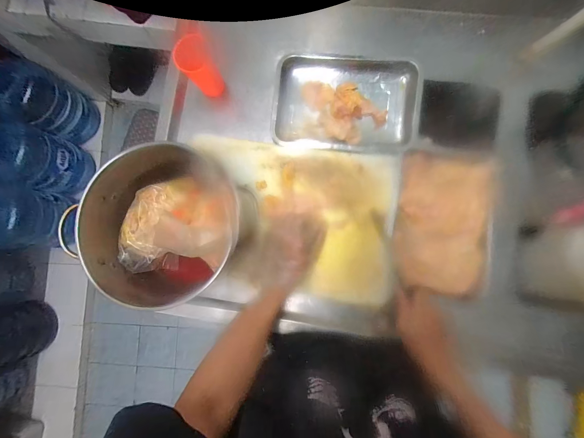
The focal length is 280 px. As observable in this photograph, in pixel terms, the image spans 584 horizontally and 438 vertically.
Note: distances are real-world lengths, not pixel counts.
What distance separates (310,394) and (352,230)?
0.32 meters

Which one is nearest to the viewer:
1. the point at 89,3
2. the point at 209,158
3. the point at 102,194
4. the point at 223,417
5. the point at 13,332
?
the point at 223,417

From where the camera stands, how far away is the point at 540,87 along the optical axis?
1.842 ft

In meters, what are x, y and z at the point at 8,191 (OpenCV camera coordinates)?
(-1.081, -0.105, 1.051)

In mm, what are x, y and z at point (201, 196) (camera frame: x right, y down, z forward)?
(-179, -45, 548)

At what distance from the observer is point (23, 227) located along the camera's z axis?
113.0cm

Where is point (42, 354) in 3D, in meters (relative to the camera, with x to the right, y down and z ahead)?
(-1.218, 0.661, 1.349)

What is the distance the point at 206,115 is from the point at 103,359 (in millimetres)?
1413

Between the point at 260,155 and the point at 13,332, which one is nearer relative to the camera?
the point at 260,155

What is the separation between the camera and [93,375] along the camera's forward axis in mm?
1373

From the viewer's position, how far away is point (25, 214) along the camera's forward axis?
3.700ft

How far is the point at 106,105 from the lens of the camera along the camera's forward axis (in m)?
1.44

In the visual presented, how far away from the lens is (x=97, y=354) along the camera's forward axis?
137.7 cm

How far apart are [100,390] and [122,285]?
52.99 inches

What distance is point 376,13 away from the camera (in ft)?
1.89

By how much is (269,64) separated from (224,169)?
26.3cm

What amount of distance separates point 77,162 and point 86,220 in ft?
3.77

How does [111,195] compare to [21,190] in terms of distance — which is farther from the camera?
[21,190]

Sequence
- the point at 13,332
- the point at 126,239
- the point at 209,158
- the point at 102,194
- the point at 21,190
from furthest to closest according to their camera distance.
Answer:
1. the point at 13,332
2. the point at 21,190
3. the point at 209,158
4. the point at 126,239
5. the point at 102,194

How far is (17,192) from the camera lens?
108.3 cm

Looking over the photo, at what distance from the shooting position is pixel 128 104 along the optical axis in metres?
1.50

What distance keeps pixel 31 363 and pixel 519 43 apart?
6.932 ft

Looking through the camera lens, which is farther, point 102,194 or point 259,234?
point 259,234
